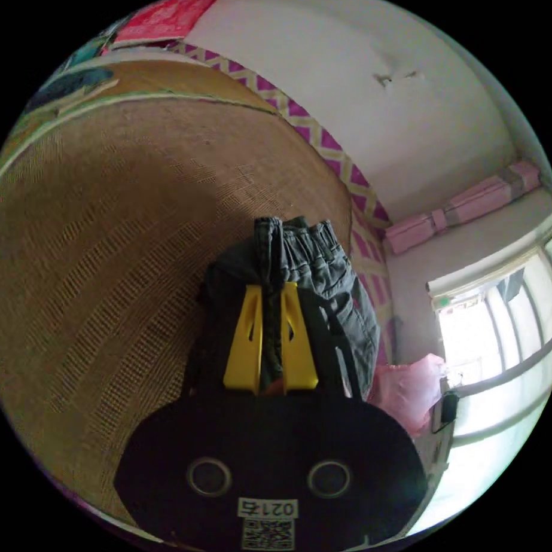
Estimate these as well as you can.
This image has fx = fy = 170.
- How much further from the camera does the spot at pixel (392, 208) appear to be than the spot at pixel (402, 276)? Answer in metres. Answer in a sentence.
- The additional distance from the camera to the spot at pixel (392, 208), beyond the spot at pixel (402, 276), is 0.27m.
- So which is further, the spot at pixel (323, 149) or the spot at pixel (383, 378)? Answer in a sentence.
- Out of the spot at pixel (323, 149) and the spot at pixel (383, 378), the one further from the camera is the spot at pixel (323, 149).
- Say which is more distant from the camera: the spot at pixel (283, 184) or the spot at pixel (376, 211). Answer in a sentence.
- In terms of distance to the camera, between the spot at pixel (283, 184) and the spot at pixel (376, 211) the larger belongs to the spot at pixel (376, 211).
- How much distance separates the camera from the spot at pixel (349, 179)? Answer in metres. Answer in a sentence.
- In camera coordinates, the spot at pixel (349, 179) has a depth of 1.71m.
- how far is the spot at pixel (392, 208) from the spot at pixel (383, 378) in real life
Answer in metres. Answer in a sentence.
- The distance from the spot at pixel (383, 378) to the spot at pixel (392, 208) is 1.98m.
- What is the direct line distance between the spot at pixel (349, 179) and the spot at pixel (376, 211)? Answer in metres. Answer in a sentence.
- A straight line from the spot at pixel (349, 179) to the spot at pixel (376, 211) would be 0.52m long.
